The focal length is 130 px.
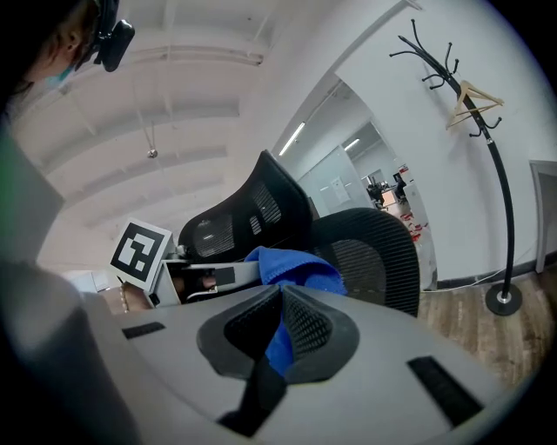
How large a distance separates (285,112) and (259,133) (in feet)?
2.29

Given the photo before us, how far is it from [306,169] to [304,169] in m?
0.11

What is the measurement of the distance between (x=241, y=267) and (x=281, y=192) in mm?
102

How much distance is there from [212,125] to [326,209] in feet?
12.01

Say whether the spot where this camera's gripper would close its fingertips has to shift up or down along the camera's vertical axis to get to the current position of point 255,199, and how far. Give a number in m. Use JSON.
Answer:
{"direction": "up", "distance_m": 0.089}

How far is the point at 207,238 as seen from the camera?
0.29m

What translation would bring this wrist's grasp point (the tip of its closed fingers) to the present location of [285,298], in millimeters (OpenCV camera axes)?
(9, 8, -11)

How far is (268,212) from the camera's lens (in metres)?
0.19

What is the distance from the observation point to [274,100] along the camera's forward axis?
1.41 m

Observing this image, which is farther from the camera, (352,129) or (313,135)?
(313,135)

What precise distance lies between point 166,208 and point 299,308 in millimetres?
5607

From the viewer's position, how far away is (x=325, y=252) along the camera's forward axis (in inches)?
6.99

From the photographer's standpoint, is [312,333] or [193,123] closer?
[312,333]

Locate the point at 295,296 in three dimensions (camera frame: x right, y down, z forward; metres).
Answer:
(0.009, 0.053, 0.085)

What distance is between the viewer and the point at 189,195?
4053mm

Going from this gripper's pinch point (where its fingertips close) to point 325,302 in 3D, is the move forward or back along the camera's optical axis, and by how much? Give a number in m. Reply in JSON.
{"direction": "back", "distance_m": 0.034}

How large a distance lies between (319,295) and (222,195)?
581.5 centimetres

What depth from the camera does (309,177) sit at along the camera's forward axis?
12.778 ft

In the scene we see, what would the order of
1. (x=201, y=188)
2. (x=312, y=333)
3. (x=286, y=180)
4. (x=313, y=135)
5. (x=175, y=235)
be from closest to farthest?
(x=312, y=333)
(x=286, y=180)
(x=313, y=135)
(x=201, y=188)
(x=175, y=235)

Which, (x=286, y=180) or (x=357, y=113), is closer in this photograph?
(x=286, y=180)

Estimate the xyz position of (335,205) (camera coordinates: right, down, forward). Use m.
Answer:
(1.457, -0.444, 3.497)

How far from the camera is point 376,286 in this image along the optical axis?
0.14 m

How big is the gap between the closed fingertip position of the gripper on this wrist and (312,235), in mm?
98

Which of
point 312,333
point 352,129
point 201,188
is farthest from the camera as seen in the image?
point 201,188

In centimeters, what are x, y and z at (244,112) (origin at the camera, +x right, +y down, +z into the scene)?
(-74.8, -211.4, 207.7)

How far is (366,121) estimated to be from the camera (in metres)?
2.06

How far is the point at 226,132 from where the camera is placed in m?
2.76
